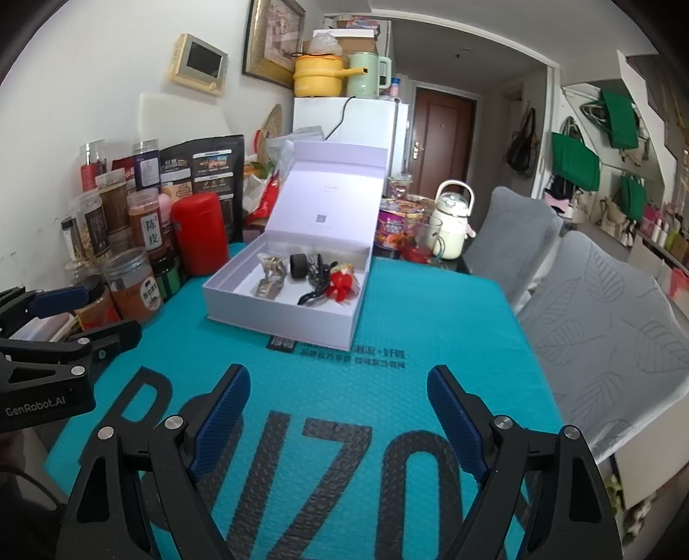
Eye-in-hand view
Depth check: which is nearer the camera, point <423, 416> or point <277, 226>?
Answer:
point <423, 416>
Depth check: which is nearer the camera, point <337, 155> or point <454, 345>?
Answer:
point <454, 345>
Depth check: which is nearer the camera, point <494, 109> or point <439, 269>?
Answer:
point <439, 269>
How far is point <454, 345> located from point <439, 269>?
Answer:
0.230 metres
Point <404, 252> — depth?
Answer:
0.587 metres
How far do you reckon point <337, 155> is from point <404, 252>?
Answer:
0.278 metres
